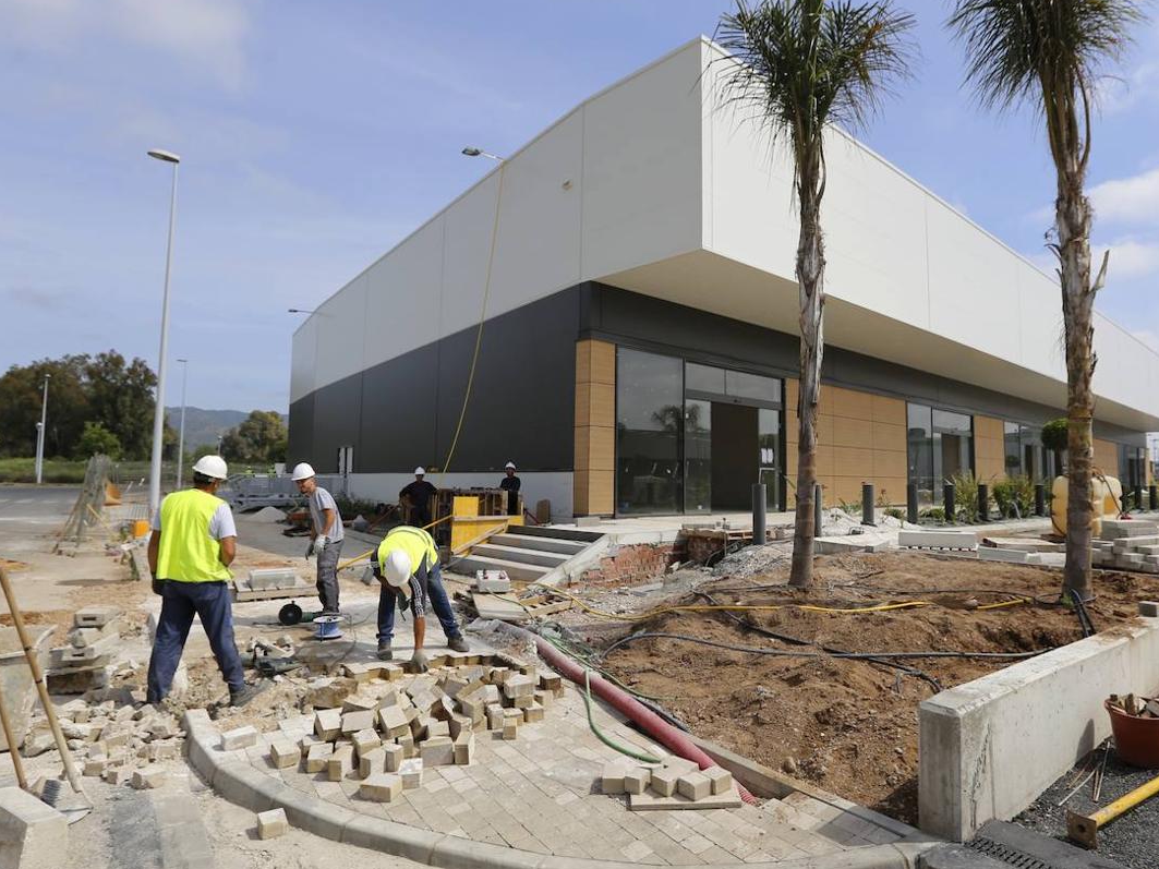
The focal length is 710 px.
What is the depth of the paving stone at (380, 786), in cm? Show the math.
Opposite edges: (358, 788), (402, 788)
Physical size ≈ 23.7 cm
Apparent size = 402 - 358 = 44 px
Depth = focal length · physical size / apparent size = 710 · 23.7 / 44 = 382.4 cm
